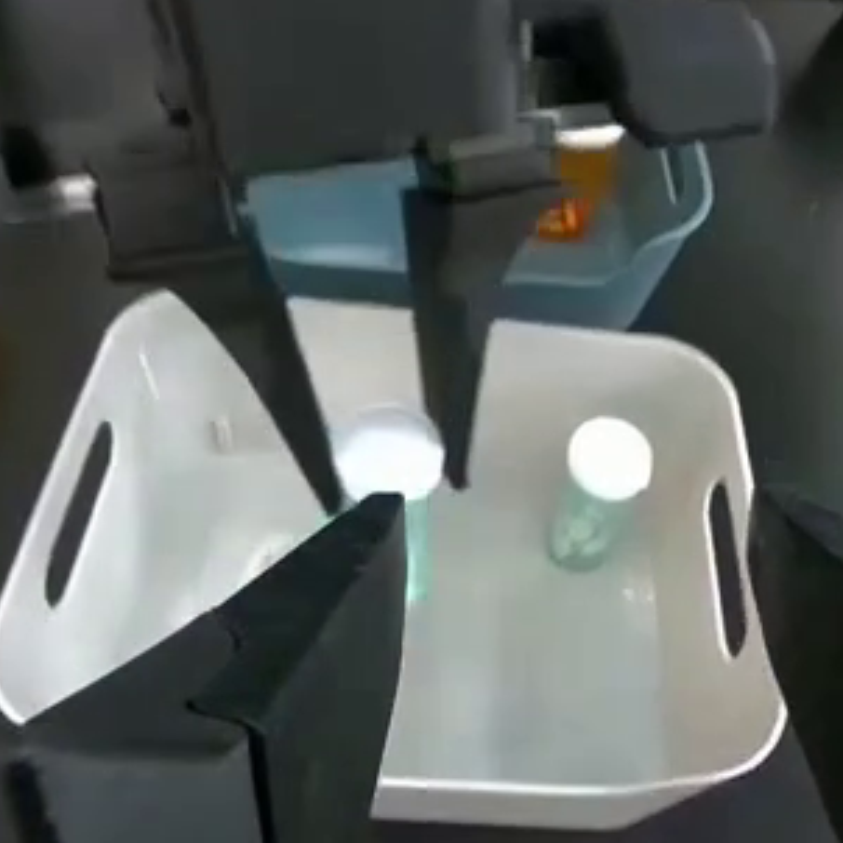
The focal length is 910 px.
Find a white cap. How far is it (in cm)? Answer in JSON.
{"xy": [607, 453], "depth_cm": 28.1}
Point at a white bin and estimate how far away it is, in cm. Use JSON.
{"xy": [582, 710], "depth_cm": 29.1}
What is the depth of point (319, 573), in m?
0.081
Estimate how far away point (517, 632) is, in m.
0.306
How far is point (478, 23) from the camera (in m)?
0.119
